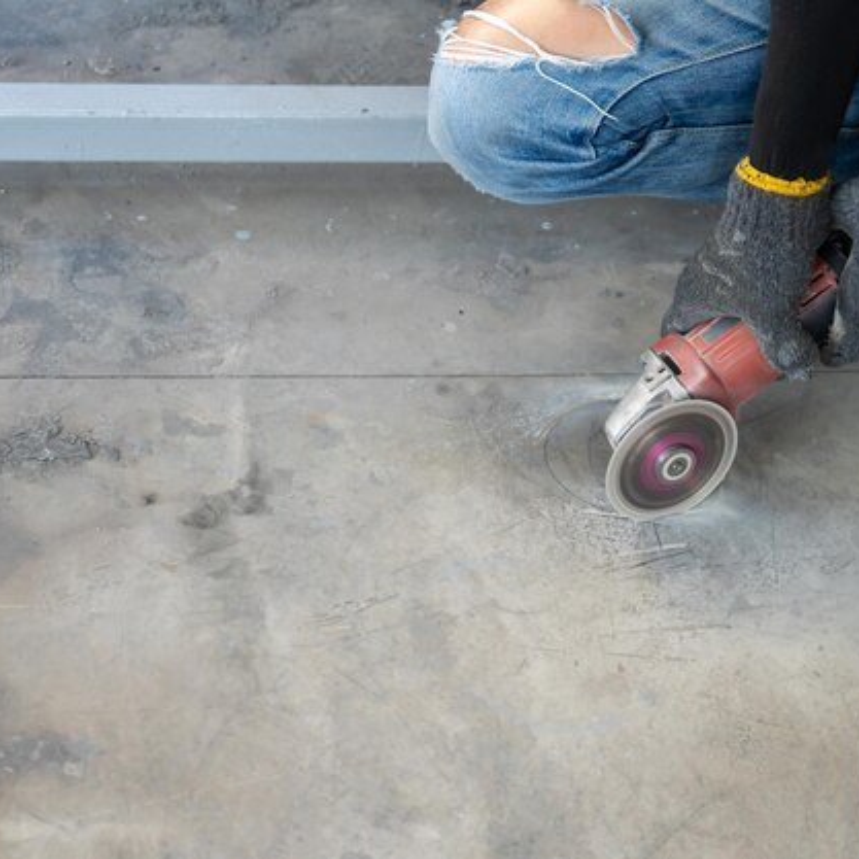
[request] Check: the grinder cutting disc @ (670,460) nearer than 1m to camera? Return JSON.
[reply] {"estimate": false}
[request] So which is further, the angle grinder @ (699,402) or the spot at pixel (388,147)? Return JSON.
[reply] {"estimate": "spot at pixel (388,147)"}
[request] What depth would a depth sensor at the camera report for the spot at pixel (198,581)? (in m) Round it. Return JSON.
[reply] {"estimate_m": 1.7}
